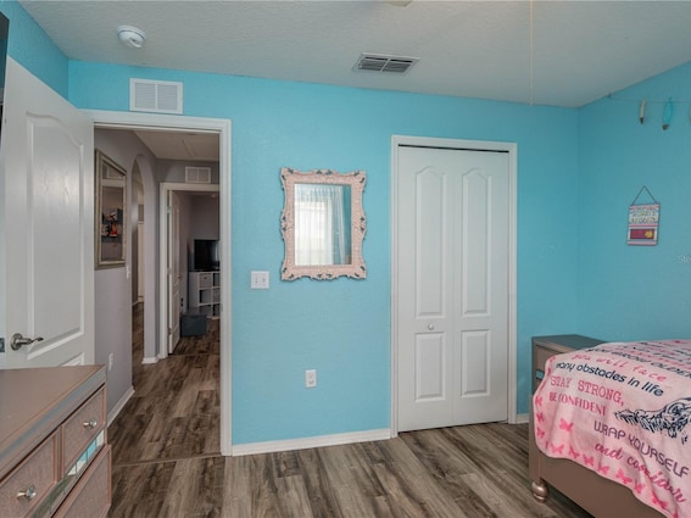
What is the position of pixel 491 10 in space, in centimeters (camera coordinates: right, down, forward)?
(68, -116, 183)

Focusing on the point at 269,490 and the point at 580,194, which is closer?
the point at 269,490

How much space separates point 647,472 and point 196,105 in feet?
9.45

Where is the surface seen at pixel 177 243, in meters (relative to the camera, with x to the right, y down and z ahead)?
(-2.34, -0.22, 5.29)

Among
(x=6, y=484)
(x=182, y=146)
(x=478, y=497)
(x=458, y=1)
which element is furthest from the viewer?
(x=182, y=146)

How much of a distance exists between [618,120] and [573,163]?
16.7 inches

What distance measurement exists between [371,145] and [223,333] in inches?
63.1

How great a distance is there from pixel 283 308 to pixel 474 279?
1.45m

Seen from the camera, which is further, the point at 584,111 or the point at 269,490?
the point at 584,111

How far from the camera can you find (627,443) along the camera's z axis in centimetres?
160

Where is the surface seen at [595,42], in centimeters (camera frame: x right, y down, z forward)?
(133, -116, 212)

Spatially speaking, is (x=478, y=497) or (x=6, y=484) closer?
(x=6, y=484)

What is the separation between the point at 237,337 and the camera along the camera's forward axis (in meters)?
2.48

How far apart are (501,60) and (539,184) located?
1102 mm

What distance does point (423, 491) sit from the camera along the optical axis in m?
2.15

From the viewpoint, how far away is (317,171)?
102 inches

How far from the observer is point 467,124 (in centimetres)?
289

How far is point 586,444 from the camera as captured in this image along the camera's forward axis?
1766 mm

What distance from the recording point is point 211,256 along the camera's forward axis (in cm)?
738

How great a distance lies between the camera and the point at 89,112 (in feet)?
7.34

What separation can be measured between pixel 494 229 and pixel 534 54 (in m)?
1.19

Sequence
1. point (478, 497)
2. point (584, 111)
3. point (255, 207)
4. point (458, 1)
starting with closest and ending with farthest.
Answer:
point (458, 1) → point (478, 497) → point (255, 207) → point (584, 111)

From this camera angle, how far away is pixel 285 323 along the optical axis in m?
2.56
